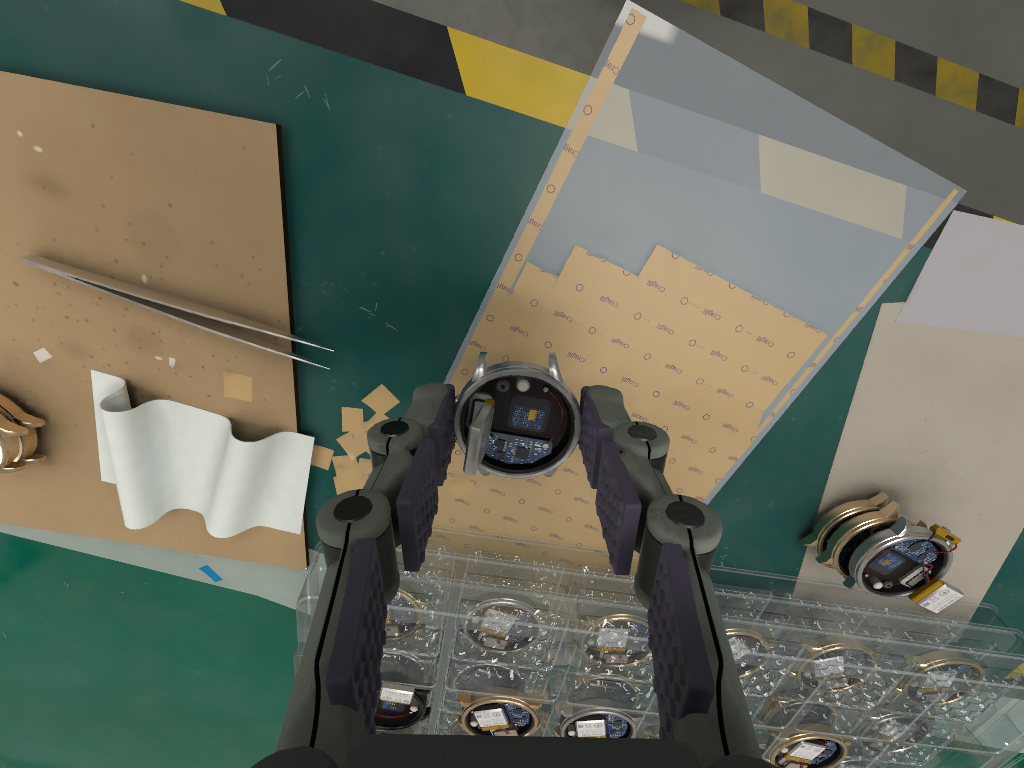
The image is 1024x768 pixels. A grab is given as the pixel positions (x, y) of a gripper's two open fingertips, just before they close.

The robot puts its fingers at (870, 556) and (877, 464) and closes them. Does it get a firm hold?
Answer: No

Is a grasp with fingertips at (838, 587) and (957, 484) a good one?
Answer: Yes

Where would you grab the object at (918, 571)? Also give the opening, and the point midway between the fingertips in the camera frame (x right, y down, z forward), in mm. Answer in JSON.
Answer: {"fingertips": [[793, 566], [950, 507]], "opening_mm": 81, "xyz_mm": [193, 84, 239]}

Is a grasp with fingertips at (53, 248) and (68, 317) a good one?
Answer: No

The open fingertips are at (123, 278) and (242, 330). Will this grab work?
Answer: No

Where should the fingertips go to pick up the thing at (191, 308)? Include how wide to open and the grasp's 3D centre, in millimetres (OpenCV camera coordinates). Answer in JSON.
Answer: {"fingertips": [[184, 337], [188, 274]], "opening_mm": 30, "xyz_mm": [-140, -33, 190]}

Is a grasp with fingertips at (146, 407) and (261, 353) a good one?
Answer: No

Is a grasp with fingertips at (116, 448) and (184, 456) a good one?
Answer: Yes

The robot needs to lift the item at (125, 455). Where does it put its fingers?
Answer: [[92, 455], [210, 470]]

